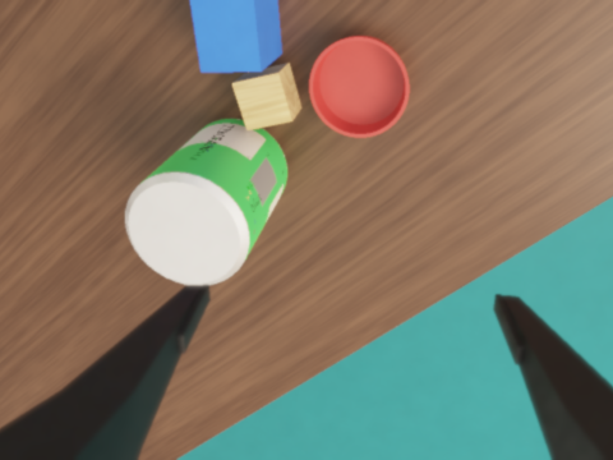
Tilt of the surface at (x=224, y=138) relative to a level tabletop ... 90°
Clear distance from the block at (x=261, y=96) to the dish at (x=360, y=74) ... 1.3 cm
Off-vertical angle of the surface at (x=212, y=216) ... 90°
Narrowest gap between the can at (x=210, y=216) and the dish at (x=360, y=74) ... 4.2 cm
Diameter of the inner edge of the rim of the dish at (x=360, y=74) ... 6.0 cm
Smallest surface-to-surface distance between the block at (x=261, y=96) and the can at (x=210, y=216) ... 0.5 cm
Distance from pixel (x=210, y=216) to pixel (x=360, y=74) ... 14.0 cm
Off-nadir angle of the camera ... 30°
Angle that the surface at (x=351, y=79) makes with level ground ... 0°
